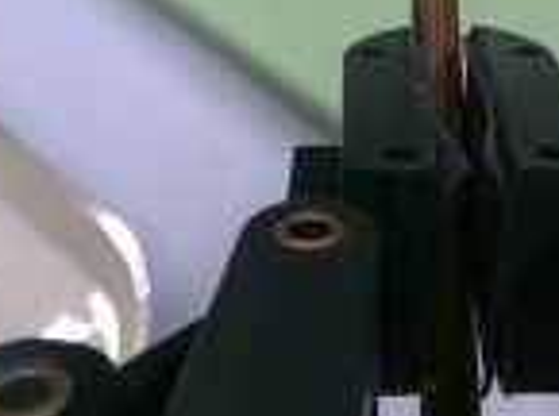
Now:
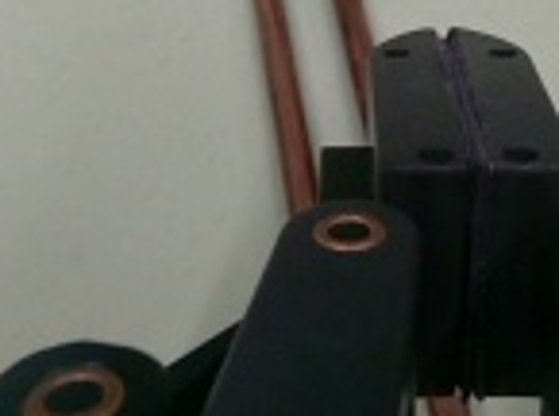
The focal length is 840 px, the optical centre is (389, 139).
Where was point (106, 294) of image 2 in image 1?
out of view
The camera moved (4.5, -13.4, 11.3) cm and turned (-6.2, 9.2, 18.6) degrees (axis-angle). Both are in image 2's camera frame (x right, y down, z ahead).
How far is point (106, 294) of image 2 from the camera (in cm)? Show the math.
In image 1: out of view, so can't triangulate
Depth by eye: about 13.7 cm
